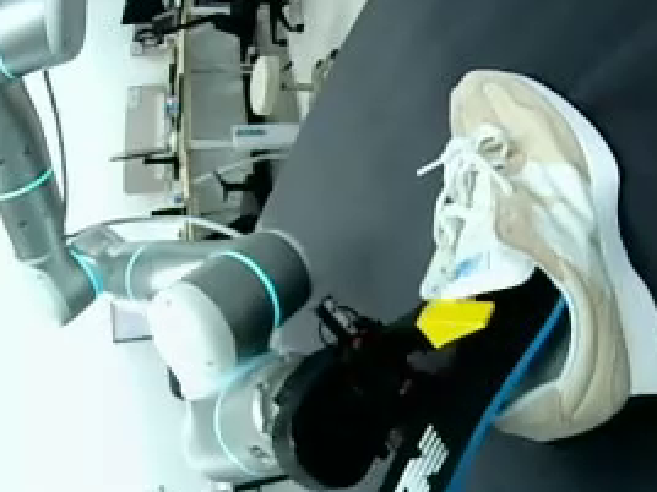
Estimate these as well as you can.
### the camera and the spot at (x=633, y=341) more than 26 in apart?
no

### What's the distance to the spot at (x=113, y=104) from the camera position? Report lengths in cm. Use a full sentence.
In camera coordinates, the spot at (x=113, y=104) has a depth of 397.1 cm.

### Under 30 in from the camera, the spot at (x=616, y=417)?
yes

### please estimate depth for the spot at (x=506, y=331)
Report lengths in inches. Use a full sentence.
Measured from the camera, the spot at (x=506, y=331) is 10.7 in away.

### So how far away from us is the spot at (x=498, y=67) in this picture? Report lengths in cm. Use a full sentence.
The range from the camera to the spot at (x=498, y=67) is 42.8 cm.

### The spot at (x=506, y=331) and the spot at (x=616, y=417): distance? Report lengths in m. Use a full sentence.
A string stretched from the spot at (x=506, y=331) to the spot at (x=616, y=417) would measure 0.131 m.

